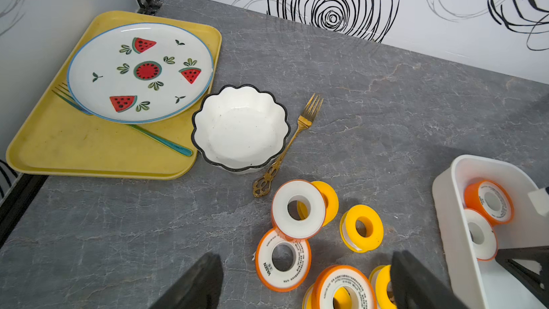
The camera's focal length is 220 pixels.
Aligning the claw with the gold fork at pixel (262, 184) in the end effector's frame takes 6.6 centimetres left and 12.9 centimetres down.
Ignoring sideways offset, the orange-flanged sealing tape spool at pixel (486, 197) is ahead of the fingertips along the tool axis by 23.4 centimetres.
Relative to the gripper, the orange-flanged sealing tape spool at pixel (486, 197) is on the right.
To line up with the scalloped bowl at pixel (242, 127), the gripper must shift left.
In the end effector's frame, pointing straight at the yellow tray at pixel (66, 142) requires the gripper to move down.
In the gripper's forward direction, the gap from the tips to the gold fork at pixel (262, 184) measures 20.8 centimetres.
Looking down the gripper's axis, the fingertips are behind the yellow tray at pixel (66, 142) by 21.0 centimetres.
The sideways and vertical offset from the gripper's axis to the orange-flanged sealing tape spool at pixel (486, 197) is 31.2 centimetres right and 17.7 centimetres down.
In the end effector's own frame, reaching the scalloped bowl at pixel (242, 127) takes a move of 10.4 centimetres left, 6.9 centimetres down and 27.2 centimetres forward.
